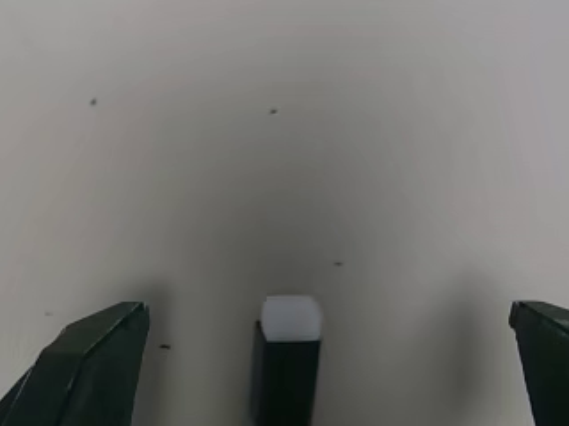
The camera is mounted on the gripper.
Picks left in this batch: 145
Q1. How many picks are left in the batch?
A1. There are 145 picks left in the batch.

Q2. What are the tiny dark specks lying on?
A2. On the pale surface

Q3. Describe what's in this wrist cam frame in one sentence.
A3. A pale, mostly bare surface with a few tiny dark specks, dark gripper fingers at the lower left and right edges, and a black bar with a whitish end at the bottom between them.

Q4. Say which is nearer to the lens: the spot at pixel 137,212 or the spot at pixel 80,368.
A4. The nearer one is the spot at pixel 80,368.

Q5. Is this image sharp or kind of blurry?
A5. It's fairly soft and blurry, with dim, greyish lighting.

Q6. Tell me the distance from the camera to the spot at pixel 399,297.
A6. That's 156 mm.

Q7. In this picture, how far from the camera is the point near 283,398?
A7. Somewhere near 147 mm.

